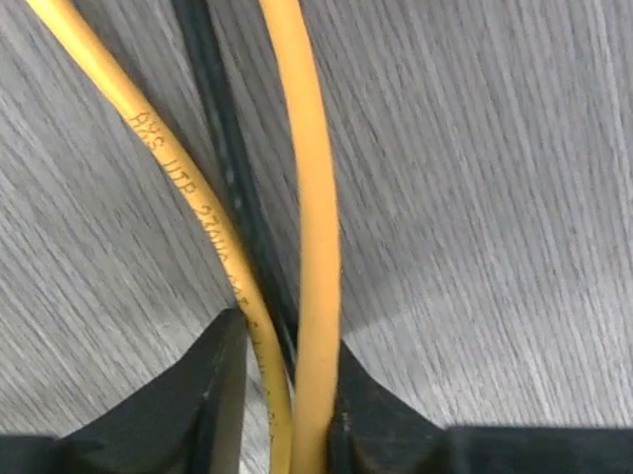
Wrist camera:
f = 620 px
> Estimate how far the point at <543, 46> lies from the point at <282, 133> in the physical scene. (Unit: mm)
Looks like 54 millimetres.
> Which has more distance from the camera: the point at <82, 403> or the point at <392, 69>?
The point at <82, 403>.
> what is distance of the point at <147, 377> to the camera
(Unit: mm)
It's roughly 155 millimetres from the lens.
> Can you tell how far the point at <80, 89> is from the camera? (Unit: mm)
Maybe 124 millimetres.
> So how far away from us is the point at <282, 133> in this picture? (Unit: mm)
About 129 millimetres.
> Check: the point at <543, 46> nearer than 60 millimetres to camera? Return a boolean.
False
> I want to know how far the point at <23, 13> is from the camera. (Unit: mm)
Around 117 millimetres.
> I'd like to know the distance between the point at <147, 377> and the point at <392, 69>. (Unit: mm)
Approximately 95 millimetres.
